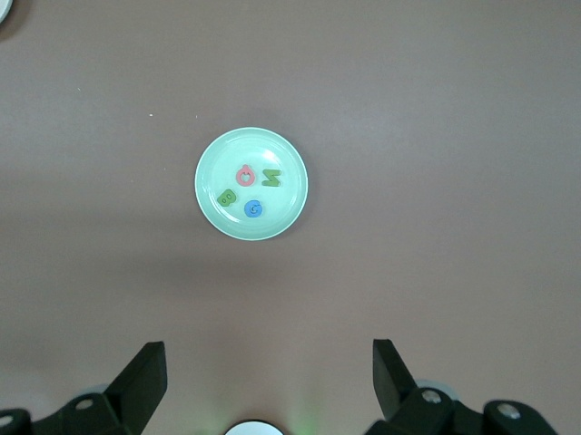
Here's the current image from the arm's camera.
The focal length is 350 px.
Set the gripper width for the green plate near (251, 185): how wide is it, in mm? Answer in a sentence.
From the image, the width of the green plate near (251, 185) is estimated at 197 mm.
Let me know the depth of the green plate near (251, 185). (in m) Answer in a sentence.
The camera is separated from the green plate near (251, 185) by 0.636 m.
